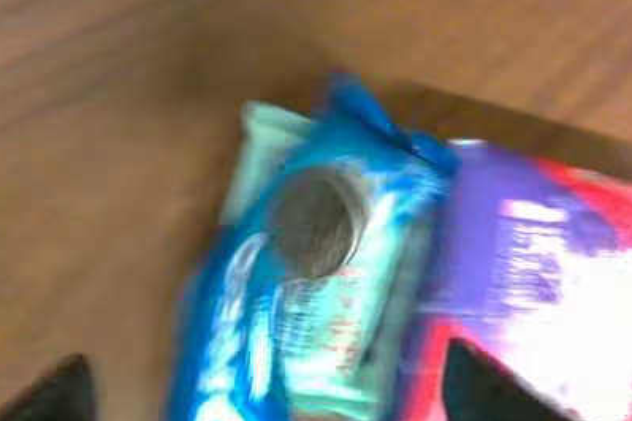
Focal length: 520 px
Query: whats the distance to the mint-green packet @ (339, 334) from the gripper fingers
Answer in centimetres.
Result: 11
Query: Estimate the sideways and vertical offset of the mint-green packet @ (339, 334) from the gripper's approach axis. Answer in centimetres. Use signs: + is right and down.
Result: (3, 6)
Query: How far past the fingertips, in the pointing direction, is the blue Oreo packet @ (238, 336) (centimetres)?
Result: 8
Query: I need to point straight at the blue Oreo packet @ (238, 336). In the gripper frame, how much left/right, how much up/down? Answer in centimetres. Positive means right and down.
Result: (-1, 5)
